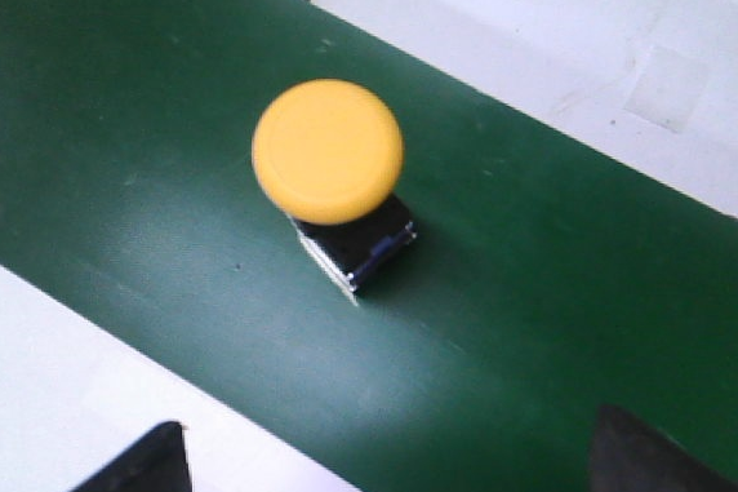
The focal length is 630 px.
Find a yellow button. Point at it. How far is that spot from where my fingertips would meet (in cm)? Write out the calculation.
Where the fingertips would meet: at (400, 464), depth ≈ 11.7 cm
Yellow button: at (327, 146), depth ≈ 15.5 cm
Ahead = object depth − fingertip depth = 15.5 − 11.7 = 3.8 cm
Right of the fingertips ≈ -1.7 cm
Down from the fingertips ≈ -6.7 cm
Total distance = √(ahead² + right² + down²) = √(3.8² + (-1.7)² + (-6.7)²) = 7.9 cm
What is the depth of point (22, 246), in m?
0.23
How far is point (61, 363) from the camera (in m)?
0.30
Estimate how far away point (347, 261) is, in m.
0.20
